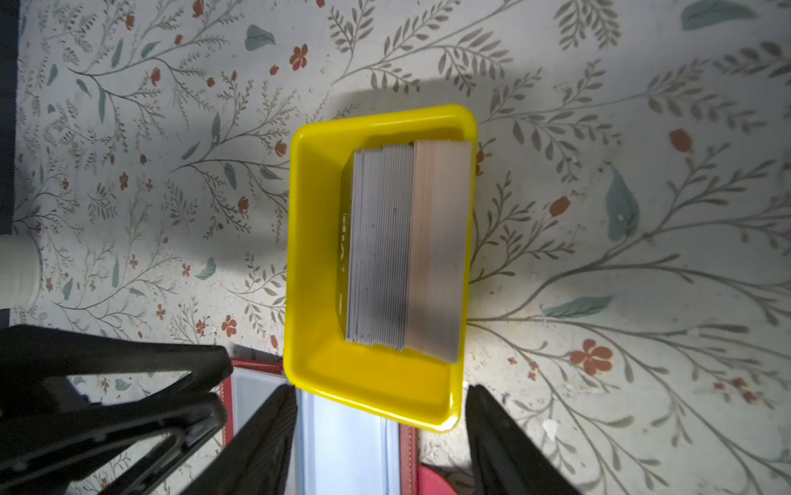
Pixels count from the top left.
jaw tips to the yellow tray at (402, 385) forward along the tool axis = 36 millimeters
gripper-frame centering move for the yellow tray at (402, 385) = right by 9 millimeters, then down by 39 millimeters
